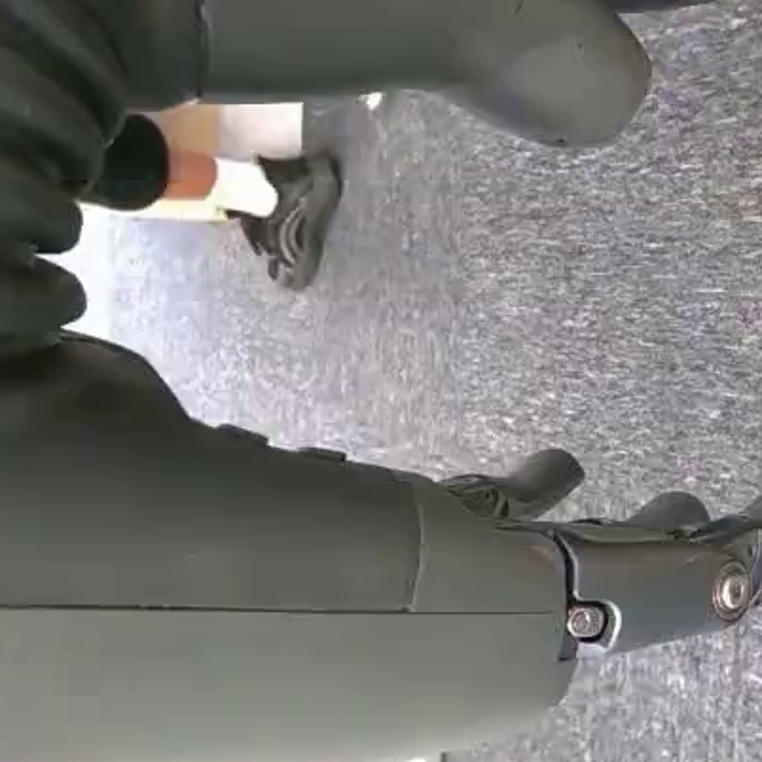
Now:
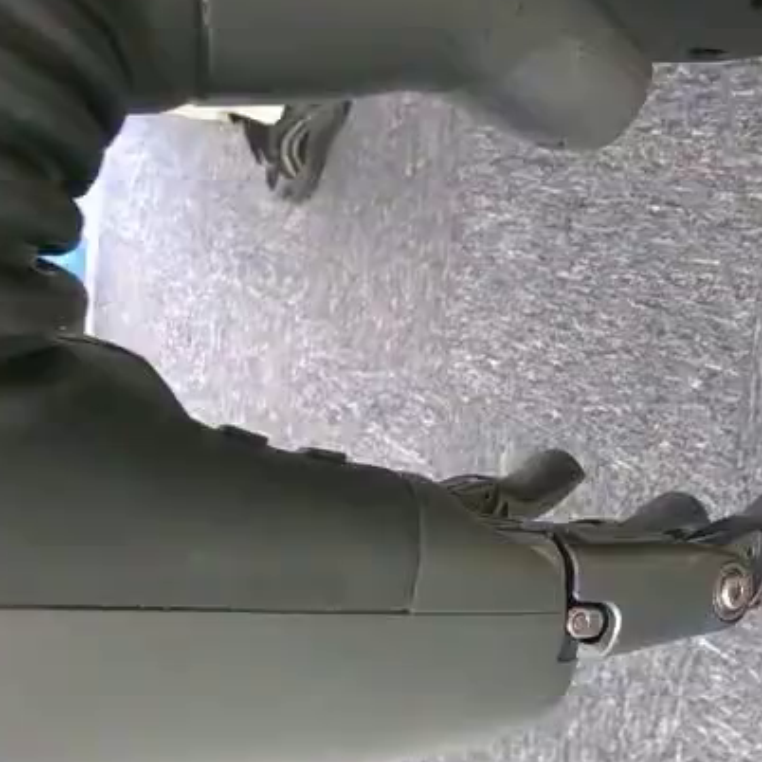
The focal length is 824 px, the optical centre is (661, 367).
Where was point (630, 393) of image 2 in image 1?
[649, 432]
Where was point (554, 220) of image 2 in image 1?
[554, 272]
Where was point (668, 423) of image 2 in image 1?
[690, 458]
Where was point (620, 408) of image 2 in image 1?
[641, 449]
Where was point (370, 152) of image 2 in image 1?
[366, 230]
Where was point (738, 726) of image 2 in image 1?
out of view
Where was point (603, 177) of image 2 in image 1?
[598, 221]
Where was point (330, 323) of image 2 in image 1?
[343, 403]
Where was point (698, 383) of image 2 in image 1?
[716, 414]
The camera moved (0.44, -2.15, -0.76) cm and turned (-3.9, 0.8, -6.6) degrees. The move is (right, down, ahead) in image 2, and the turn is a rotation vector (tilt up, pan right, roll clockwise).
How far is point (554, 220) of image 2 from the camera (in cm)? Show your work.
In image 1: (554, 272)
Lens distortion: small
With the camera's turn undone = (554, 272) rotated by (3.9, -0.8, 6.6) degrees = (556, 202)
Shift in y = 202 − 220 = -18 px
Pixels from centre = 202 − 367 = -165 px
Depth = (focal length × move down − pixels from centre × move ahead) ÷ shift = (824 × (-2.15) − (-165) × (-0.76)) ÷ (-18) = (-1771.6 − 125.4) ÷ (-18) = -1897 ÷ (-18) = 105.4 cm
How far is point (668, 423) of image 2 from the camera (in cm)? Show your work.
In image 1: (690, 458)
Lens distortion: small
With the camera's turn undone = (690, 458) rotated by (3.9, -0.8, 6.6) degrees = (671, 404)
Shift in y = 404 − 423 = -19 px
Pixels from centre = 404 − 367 = 37 px
Depth = (focal length × move down − pixels from centre × move ahead) ÷ shift = (824 × (-2.15) − 37 × (-0.76)) ÷ (-19) = (-1771.6 − (-28.12)) ÷ (-19) = -1743.48 ÷ (-19) = 91.8 cm
